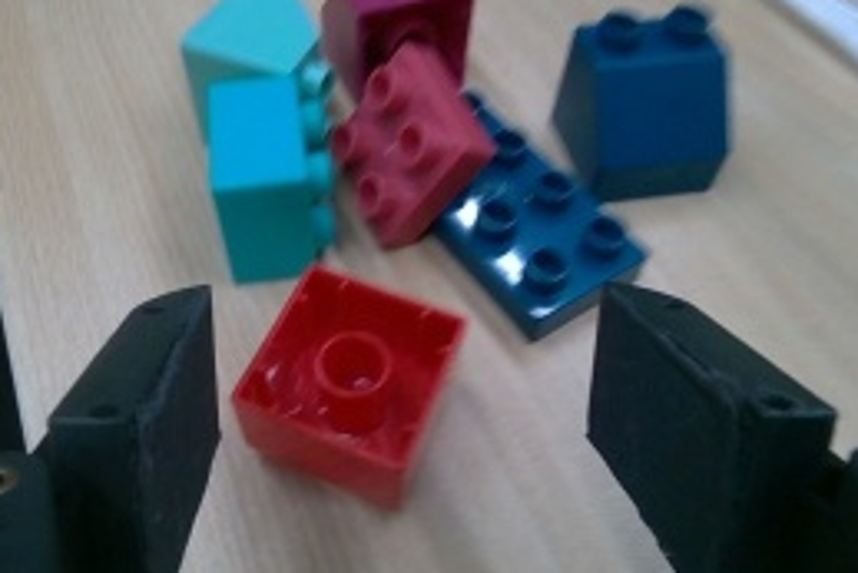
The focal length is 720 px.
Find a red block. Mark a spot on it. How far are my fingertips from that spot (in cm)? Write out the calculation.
Where the fingertips would meet: at (403, 327), depth ≈ 11.2 cm
Red block: at (336, 392), depth ≈ 12.2 cm
Ahead = object depth - fingertip depth = 12.2 - 11.2 = 1.0 cm
Right of the fingertips ≈ -1.1 cm
Down from the fingertips ≈ 1.2 cm
Total distance = √(ahead² + right² + down²) = √(1.0² + (-1.1)² + 1.2²) = 1.9 cm
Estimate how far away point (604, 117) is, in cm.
16.3
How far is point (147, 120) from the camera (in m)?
0.196
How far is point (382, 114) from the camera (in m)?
0.157
